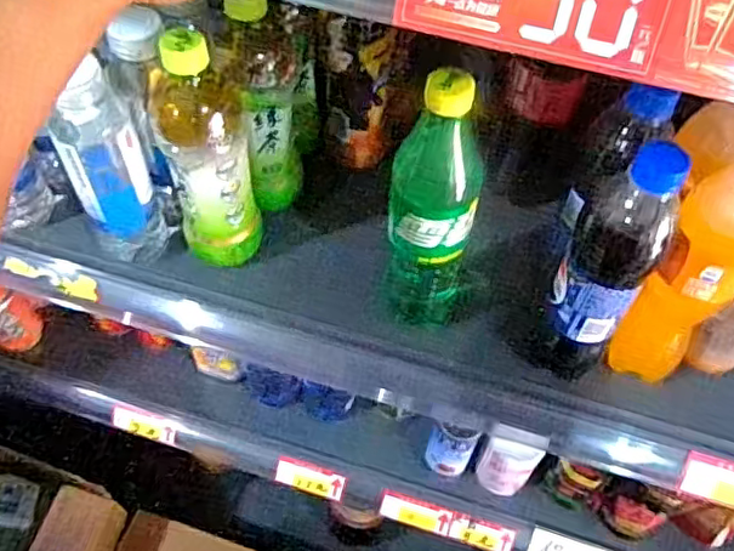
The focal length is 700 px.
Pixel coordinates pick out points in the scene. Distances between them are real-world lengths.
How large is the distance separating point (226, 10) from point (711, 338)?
1.487ft

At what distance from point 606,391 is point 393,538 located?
2.050ft

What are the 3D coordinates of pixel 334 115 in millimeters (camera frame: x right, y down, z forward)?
(-31, -150, 656)

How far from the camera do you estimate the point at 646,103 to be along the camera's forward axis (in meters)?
0.45

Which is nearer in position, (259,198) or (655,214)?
(655,214)

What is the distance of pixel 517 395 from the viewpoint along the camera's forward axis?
77.2 cm

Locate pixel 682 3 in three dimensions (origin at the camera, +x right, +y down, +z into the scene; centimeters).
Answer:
(11.9, -10.3, 25.9)

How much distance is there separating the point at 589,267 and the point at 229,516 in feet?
3.01

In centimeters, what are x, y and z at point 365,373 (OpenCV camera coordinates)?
(-0.1, 12.0, 85.6)

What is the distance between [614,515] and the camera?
2.644ft

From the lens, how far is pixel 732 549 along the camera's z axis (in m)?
0.85

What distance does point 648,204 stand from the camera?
1.387 feet

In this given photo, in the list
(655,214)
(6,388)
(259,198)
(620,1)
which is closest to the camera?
(620,1)

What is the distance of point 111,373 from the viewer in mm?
1067

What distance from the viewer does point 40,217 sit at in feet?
2.18

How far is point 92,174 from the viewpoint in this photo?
0.54 meters

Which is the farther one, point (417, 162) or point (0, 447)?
point (0, 447)

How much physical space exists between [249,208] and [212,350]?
0.35 metres

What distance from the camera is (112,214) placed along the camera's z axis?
573 mm

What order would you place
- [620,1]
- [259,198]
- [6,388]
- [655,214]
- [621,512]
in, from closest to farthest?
1. [620,1]
2. [655,214]
3. [259,198]
4. [621,512]
5. [6,388]

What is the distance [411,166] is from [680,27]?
0.22m

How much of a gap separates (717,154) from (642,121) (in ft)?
0.19
